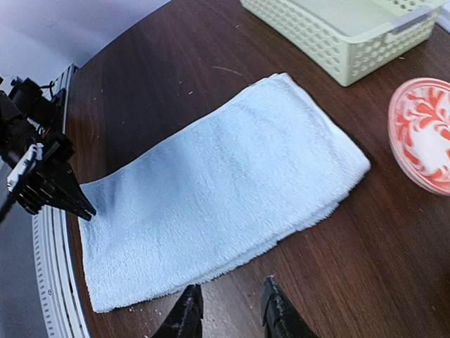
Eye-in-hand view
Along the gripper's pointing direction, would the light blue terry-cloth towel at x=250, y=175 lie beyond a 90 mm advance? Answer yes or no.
Yes.
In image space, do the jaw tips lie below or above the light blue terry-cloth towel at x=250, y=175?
Below.
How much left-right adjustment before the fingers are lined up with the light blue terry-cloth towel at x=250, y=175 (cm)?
Right by 2.0 cm.
